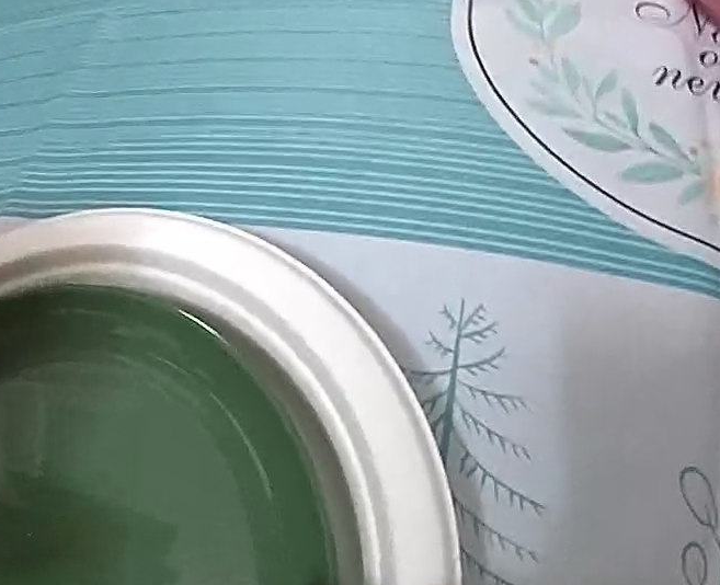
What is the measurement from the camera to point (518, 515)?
0.527 ft

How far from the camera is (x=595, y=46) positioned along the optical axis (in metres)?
0.23

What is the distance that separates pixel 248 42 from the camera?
0.820 feet

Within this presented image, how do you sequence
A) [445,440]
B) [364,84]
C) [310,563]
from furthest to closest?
[364,84] > [445,440] > [310,563]

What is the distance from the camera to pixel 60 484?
0.545ft

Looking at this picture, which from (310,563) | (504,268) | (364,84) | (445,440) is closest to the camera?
(310,563)

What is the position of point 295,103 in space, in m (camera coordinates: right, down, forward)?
(-0.021, -0.068, 0.231)

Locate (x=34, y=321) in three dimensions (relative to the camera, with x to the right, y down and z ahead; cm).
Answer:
(-9.7, 0.5, 18.6)

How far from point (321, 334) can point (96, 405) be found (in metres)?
0.07

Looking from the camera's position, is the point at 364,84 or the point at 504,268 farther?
the point at 364,84

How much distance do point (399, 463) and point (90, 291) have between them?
10.2cm

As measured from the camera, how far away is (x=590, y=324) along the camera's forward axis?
7.19 inches

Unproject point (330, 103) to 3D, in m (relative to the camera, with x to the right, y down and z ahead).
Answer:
(-0.009, -0.067, 0.229)

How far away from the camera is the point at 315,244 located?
0.20 meters

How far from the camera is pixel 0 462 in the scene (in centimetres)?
17.1

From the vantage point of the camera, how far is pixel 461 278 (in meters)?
0.19

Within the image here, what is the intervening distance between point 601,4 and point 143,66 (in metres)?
0.18

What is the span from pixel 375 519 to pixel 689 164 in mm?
158

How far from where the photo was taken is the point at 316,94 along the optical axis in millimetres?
232

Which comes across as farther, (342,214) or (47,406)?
(342,214)

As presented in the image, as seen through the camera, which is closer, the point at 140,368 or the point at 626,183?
the point at 140,368

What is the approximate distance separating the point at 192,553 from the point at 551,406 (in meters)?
0.10

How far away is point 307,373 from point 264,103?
0.369ft
